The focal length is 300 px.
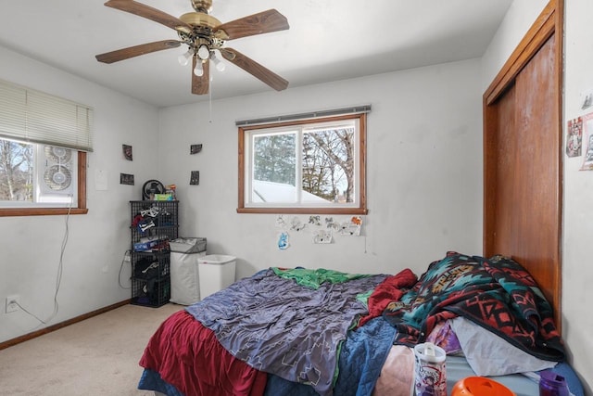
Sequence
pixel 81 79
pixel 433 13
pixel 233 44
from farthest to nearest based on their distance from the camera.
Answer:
pixel 81 79 > pixel 233 44 > pixel 433 13

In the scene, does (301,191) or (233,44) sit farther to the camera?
(301,191)

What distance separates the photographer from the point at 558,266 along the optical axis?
49.6 inches

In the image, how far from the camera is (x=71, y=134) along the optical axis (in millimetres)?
3012

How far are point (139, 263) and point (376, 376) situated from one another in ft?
10.5

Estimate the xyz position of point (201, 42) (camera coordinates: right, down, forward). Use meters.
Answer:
(-0.53, -0.88, 1.71)

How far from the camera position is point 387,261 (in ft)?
9.68

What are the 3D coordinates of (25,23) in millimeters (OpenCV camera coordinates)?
(-1900, -1221, 2135)

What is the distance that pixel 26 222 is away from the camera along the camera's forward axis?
8.71 feet

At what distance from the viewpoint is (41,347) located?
253 centimetres

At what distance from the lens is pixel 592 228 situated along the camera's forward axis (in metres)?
1.05

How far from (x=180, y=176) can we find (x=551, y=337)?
379 centimetres

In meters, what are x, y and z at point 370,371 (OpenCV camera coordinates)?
(0.33, 0.77, 1.35)

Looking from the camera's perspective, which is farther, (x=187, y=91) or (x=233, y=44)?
(x=187, y=91)

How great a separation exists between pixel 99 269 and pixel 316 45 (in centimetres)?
316

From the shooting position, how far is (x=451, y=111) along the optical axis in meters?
2.73

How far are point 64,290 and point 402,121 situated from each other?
3.65m

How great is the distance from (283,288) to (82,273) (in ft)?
7.26

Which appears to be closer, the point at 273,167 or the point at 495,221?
the point at 495,221

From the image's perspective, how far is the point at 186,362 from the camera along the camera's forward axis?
1.62m

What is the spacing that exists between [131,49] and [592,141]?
2208mm

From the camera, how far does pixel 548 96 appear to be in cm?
146

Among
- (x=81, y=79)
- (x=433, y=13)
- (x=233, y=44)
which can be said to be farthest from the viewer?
(x=81, y=79)
